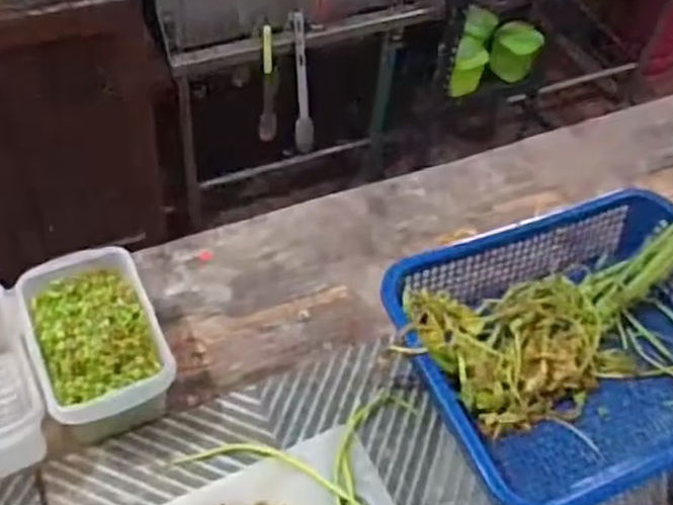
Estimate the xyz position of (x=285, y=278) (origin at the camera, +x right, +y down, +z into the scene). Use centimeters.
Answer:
(-5.5, 2.7, 82.6)

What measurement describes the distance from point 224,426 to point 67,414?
14.7 cm

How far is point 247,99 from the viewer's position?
5.661ft

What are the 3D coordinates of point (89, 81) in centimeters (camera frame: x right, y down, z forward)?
(-44.6, -31.0, 134.8)

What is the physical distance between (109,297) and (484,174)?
1.575ft

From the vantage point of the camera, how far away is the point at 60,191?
1.417 metres

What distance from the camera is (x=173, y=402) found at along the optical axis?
732 mm

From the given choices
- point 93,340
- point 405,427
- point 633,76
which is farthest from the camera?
point 633,76

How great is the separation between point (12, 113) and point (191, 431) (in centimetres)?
82.8

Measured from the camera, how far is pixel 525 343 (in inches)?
29.61

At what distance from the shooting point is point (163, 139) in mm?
1659

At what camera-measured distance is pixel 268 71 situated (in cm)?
146.3

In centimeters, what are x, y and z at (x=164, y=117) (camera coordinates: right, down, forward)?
(-35.4, -27.7, 154.0)

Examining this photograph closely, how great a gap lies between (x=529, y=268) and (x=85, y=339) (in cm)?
45.7

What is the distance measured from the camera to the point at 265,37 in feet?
4.662

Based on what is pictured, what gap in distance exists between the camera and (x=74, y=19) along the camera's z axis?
49.44 inches

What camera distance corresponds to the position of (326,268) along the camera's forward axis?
838 mm

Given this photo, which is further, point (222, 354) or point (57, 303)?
point (222, 354)

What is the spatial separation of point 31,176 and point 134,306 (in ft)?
2.580

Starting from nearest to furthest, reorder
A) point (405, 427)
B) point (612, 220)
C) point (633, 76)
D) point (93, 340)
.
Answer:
point (93, 340)
point (405, 427)
point (612, 220)
point (633, 76)

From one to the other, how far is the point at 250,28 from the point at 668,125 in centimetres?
85.1

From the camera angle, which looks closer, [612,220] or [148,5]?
[612,220]
